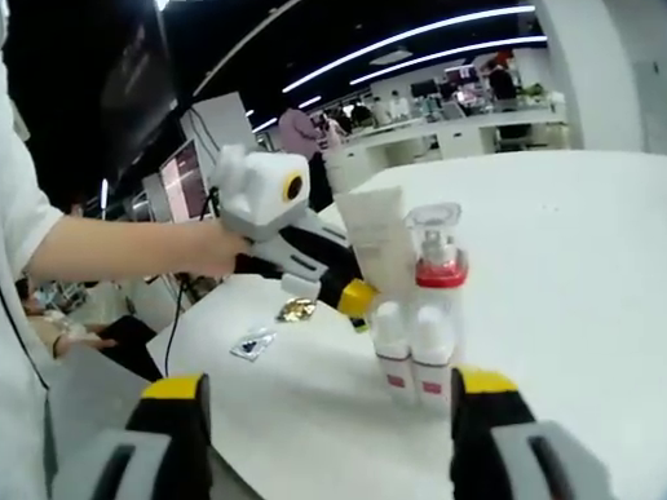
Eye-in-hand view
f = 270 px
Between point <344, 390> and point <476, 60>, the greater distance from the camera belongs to point <476, 60>.
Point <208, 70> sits 319.3 centimetres from the camera.
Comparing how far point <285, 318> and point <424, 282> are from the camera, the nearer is point <424, 282>.
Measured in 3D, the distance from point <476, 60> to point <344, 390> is 583.3 centimetres.
